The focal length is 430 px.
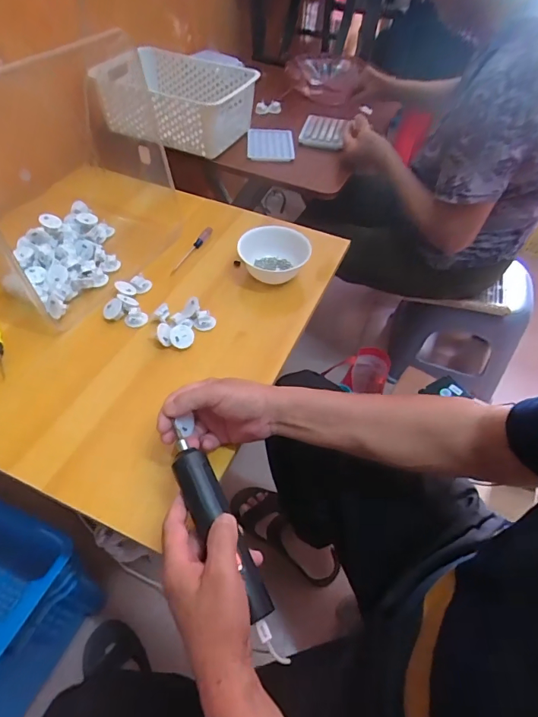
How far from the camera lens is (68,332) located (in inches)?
23.87

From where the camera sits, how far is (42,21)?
1.101 metres

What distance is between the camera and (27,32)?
112.7 centimetres

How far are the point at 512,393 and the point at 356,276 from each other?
66.0 centimetres

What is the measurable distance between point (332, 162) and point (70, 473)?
30.06 inches

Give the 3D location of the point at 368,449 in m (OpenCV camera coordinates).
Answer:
(0.107, 0.097, 0.463)

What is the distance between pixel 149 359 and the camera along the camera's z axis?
0.588 m

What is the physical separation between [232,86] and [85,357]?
686mm

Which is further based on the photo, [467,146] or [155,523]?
[467,146]

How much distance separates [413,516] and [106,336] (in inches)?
18.81

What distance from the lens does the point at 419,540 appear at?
0.516 m

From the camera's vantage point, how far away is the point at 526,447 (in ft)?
1.250

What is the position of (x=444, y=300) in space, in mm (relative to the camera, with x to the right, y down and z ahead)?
(400, -132, 983)

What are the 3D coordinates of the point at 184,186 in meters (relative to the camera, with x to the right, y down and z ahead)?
(-0.201, -0.407, 1.023)

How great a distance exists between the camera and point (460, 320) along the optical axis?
1012mm

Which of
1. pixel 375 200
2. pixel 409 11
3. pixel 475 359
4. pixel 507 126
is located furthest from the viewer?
pixel 475 359

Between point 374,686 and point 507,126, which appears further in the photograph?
point 507,126

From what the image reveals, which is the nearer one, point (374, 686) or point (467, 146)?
point (374, 686)

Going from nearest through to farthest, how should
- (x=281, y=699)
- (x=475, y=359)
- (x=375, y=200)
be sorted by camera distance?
(x=281, y=699) → (x=375, y=200) → (x=475, y=359)

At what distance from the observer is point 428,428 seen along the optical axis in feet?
1.456

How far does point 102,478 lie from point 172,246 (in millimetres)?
467

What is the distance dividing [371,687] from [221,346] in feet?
1.388

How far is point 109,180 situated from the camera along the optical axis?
2.835 ft
